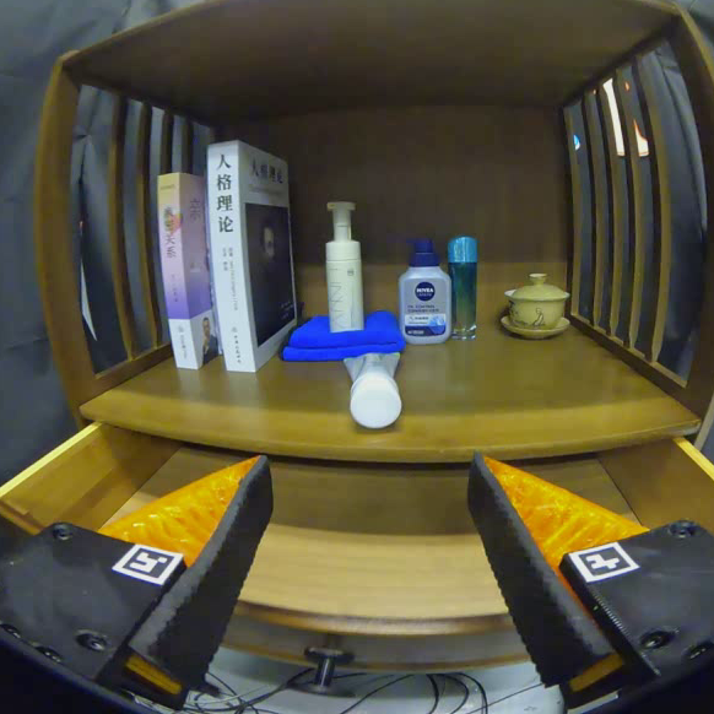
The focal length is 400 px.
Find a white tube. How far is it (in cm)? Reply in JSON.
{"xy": [374, 391], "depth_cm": 27.5}
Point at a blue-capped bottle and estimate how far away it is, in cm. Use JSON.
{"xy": [423, 281], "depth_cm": 45.9}
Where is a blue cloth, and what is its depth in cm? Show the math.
Location: (314, 345)
Opposite edges: (288, 341), (399, 332)
Size in pixels = √((399 − 288)² + (341 − 332)²) = 111 px
Actual size ≈ 12.3 cm
Distance = focal length × actual size / size in pixels = 400 × 12.3 / 111 = 44.3 cm
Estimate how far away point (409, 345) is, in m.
0.476
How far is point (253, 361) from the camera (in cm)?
39.8
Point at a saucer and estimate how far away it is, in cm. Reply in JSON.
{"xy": [528, 333], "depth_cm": 46.4}
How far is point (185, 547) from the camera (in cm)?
7.8
